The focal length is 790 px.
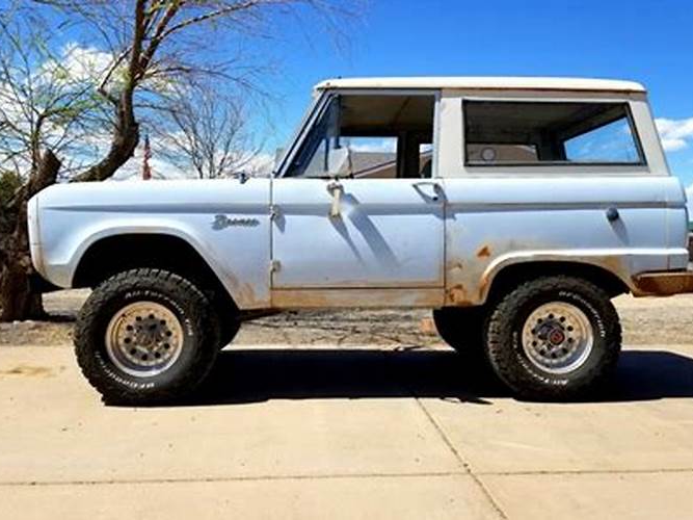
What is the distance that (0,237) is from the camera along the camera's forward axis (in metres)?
8.46

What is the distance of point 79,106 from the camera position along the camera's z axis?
8.26 metres

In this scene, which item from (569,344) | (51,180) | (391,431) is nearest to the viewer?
(391,431)

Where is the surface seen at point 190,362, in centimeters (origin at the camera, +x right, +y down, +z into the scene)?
(-106, 69, 539)

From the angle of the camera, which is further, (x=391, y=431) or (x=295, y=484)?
(x=391, y=431)

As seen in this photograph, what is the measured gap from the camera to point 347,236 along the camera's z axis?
18.0ft

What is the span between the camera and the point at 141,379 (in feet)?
17.7

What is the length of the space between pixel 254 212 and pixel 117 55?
4.07 meters

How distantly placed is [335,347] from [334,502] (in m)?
4.17

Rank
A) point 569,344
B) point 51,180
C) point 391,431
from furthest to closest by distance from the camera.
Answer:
point 51,180
point 569,344
point 391,431

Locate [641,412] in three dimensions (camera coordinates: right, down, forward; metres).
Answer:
(2.00, 1.03, 5.36)

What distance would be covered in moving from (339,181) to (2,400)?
2.77 meters

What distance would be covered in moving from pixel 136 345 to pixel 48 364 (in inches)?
67.6

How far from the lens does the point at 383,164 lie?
6237mm

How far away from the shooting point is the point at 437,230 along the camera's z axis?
18.1 ft

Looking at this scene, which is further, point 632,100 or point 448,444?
point 632,100

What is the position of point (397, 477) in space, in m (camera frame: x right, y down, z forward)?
(0.26, 1.09, 3.99)

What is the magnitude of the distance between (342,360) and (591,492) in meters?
3.60

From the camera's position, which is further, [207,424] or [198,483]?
[207,424]

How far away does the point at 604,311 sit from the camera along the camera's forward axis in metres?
5.59

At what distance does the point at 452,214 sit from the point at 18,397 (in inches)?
130

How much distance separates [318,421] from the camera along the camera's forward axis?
504 centimetres

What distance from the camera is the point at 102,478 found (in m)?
3.97
